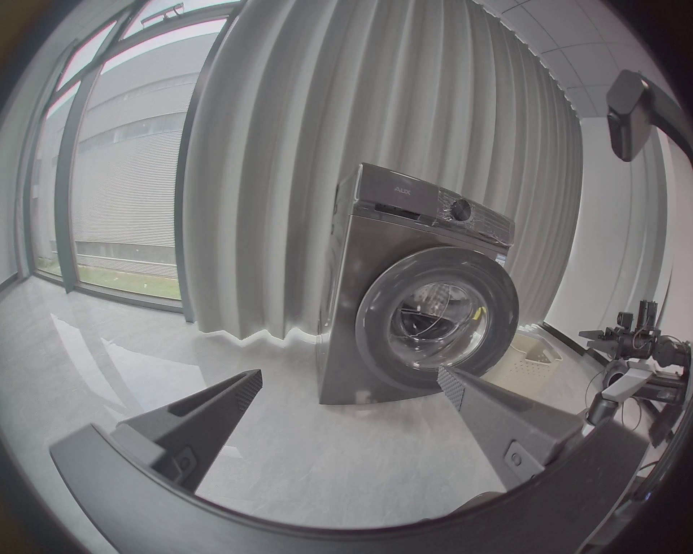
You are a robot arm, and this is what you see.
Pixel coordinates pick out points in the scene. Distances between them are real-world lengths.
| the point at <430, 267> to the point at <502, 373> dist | 0.740 meters |
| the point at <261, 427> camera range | 0.513 meters |
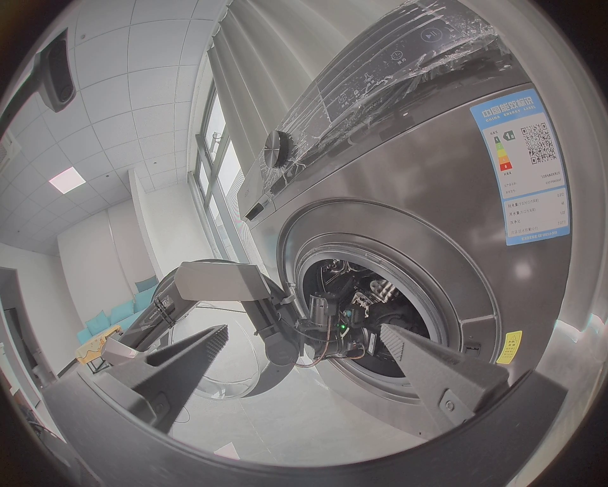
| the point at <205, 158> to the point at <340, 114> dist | 2.951 meters |
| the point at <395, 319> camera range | 0.351 meters |
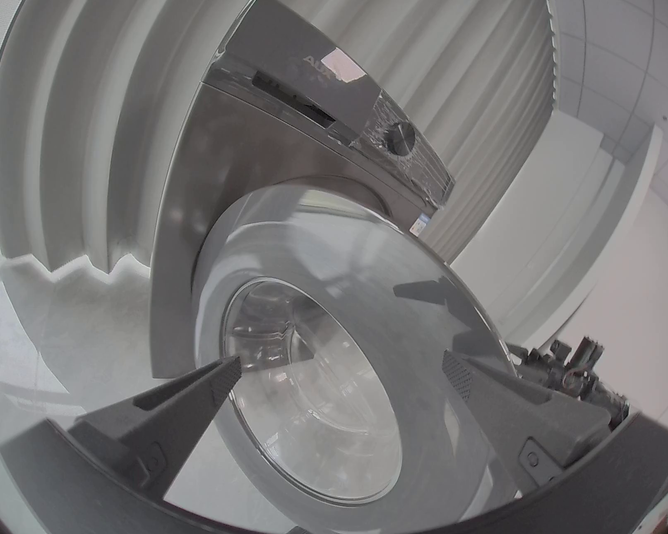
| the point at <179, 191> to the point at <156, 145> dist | 0.437 meters |
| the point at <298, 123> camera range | 0.235 meters |
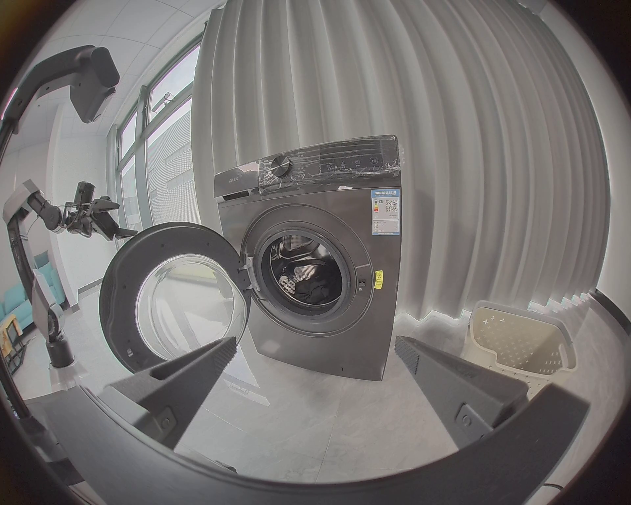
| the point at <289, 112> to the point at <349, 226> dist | 0.810 meters |
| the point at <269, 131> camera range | 0.795 meters |
